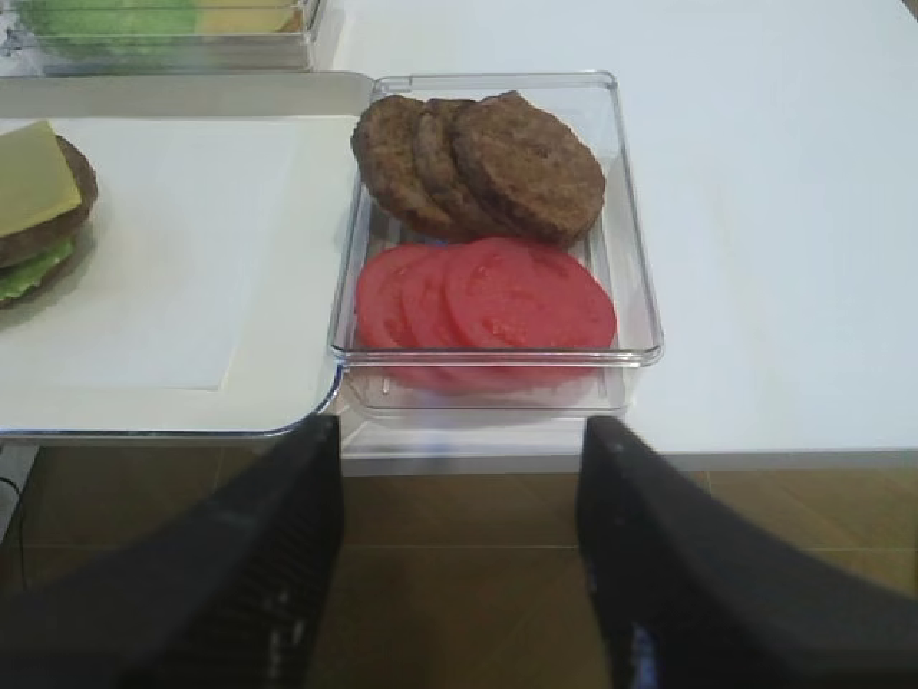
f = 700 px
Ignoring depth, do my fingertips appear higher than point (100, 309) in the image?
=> No.
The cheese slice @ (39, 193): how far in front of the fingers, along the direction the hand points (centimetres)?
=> About 24.2 centimetres.
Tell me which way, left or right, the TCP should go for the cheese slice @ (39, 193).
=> Should be left.
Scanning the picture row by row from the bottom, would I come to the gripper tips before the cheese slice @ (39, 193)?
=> Yes.
